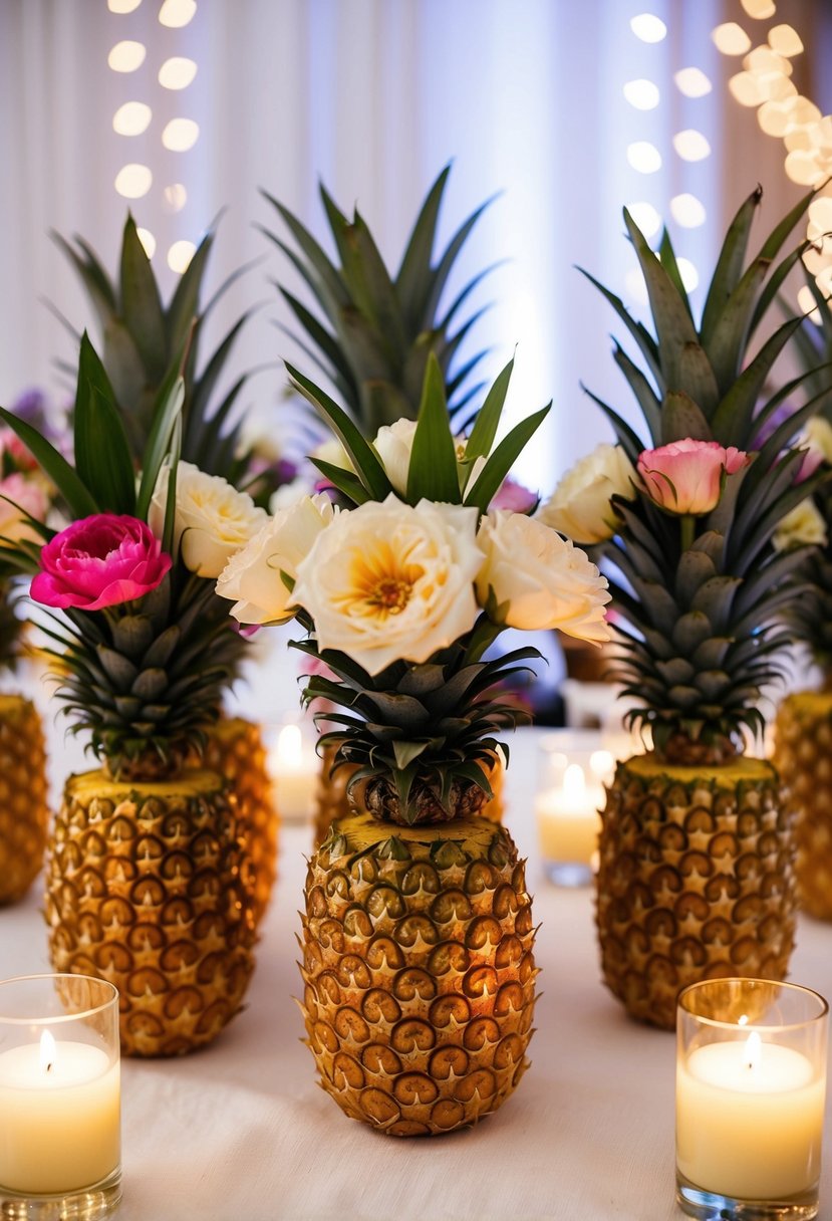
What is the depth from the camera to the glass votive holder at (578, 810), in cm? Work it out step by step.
Opposite edges: (577, 732), (569, 887)
Actual size parallel to the image plane ≈ 18.7 cm
Apparent size = √((577 - 569)² + (887 - 732)²) = 155 px
Focal length ≈ 1220 px
Depth = focal length · actual size / apparent size = 1220 · 18.7 / 155 = 147.2 cm
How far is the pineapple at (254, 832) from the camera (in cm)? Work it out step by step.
Opposite edges: (220, 715), (270, 902)
Actual size parallel to the image plane ≈ 21.2 cm
Apparent size = √((270 - 220)² + (902 - 715)²) = 194 px
Depth = focal length · actual size / apparent size = 1220 · 21.2 / 194 = 133.3 cm
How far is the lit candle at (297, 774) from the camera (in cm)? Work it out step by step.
Opposite edges: (294, 723), (294, 824)
Actual size parallel to the image plane ≈ 13.9 cm
Apparent size = 824 - 723 = 101 px
Depth = focal length · actual size / apparent size = 1220 · 13.9 / 101 = 167.9 cm
